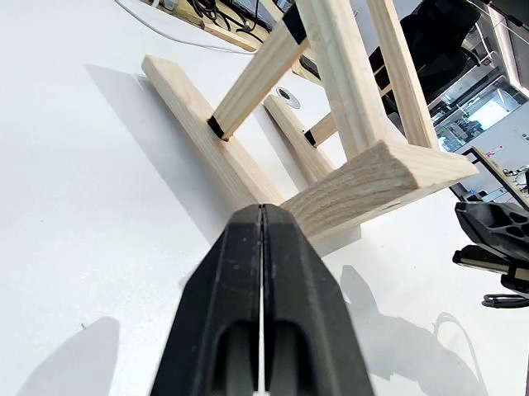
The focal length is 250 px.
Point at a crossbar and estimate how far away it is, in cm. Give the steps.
Pixel: (252, 82)
Edges: (248, 63), (276, 84)
Span in pixels = sqrt((276 - 248)**2 + (84 - 63)**2) = 35 px
Actual span ~ 3.0 cm
Depth = focal length * actual span / span in pixels = 250 * 3.0 / 35 = 21.4 cm
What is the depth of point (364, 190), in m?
0.140
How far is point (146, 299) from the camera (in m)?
0.151
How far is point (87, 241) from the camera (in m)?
0.151
